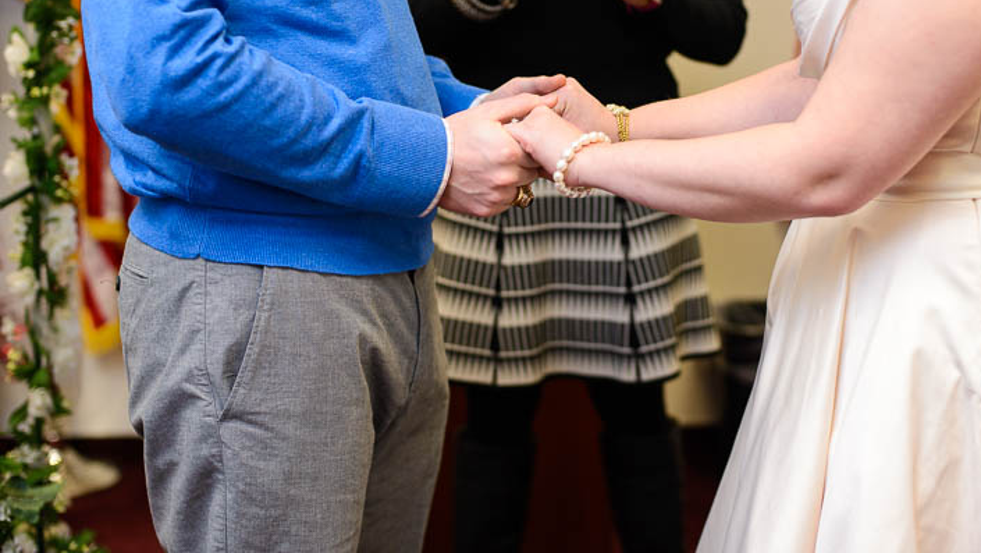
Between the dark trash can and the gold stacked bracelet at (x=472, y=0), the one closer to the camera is the gold stacked bracelet.
